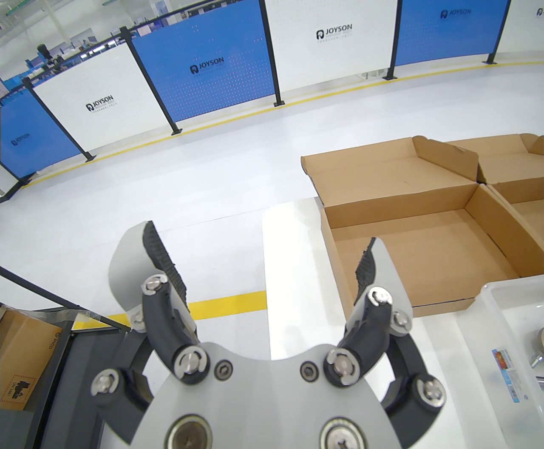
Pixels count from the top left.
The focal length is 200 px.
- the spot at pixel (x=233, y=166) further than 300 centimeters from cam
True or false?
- false
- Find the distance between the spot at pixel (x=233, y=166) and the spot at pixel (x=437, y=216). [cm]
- 165.8 centimeters
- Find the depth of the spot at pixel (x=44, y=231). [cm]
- That's 187.4 centimeters.
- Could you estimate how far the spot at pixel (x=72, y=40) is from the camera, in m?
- Roughly 3.356 meters.
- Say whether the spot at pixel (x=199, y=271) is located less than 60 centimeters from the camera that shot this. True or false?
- false
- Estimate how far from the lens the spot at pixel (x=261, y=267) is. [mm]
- Roughly 1181 millimeters.
